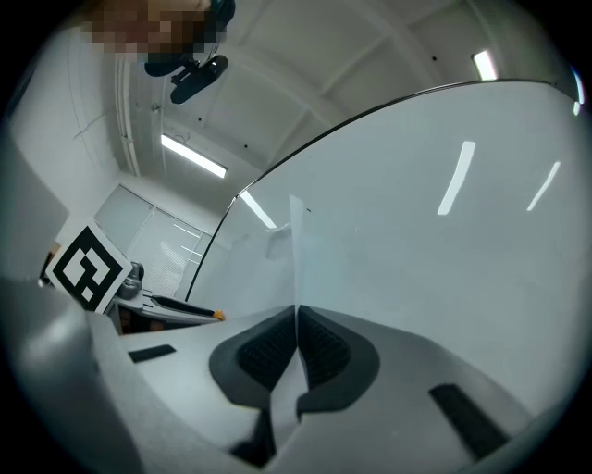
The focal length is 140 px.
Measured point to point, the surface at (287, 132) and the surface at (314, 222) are 2.69m apart.
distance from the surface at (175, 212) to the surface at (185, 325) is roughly 3.30m
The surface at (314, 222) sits 0.15m from the camera.
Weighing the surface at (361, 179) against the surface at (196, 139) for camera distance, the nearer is the surface at (361, 179).
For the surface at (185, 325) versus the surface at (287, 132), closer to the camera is the surface at (185, 325).
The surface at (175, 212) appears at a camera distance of 2.31m.
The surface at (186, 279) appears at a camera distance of 2.19m.
